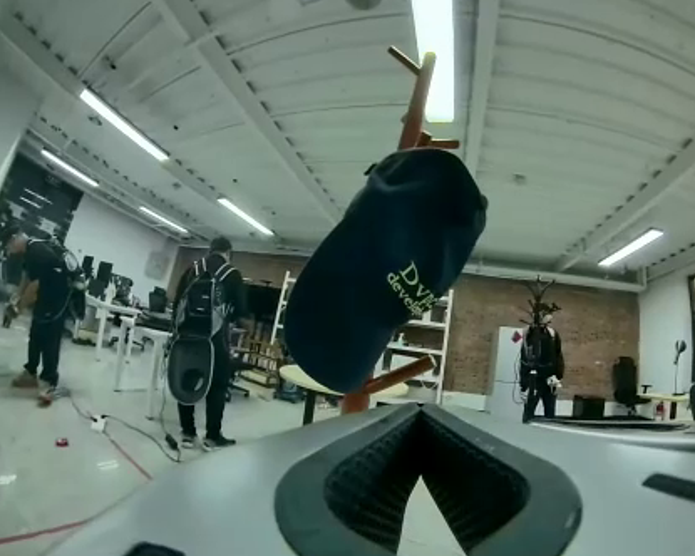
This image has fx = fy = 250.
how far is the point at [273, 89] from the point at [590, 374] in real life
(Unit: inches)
220
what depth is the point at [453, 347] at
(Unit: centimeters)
352
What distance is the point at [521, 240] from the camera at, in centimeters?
320
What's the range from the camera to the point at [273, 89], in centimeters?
195
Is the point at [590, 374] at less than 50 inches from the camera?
no
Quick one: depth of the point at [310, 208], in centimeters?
402
